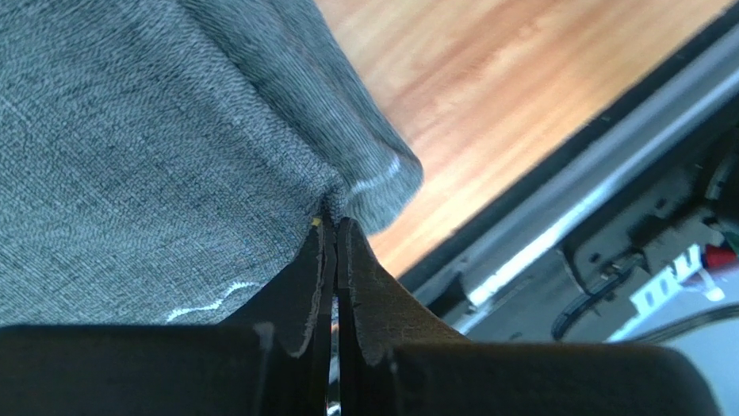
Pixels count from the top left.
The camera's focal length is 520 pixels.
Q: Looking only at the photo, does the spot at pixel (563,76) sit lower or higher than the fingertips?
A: higher
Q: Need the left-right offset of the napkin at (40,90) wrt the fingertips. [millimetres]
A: left by 74 millimetres
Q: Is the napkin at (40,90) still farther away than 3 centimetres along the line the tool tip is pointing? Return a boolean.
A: false
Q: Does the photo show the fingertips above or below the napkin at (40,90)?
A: below
